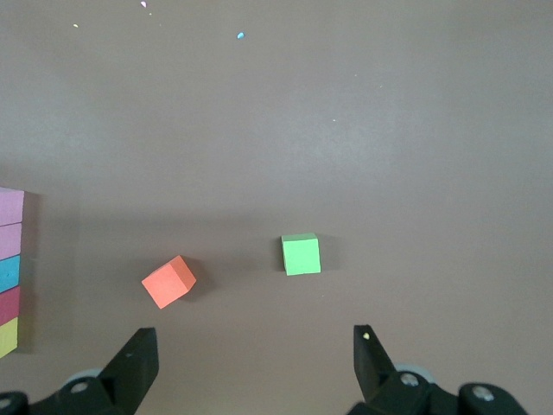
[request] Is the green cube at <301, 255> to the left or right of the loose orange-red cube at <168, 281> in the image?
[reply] right
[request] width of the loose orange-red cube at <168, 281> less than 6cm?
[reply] No
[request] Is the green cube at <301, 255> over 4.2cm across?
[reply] Yes
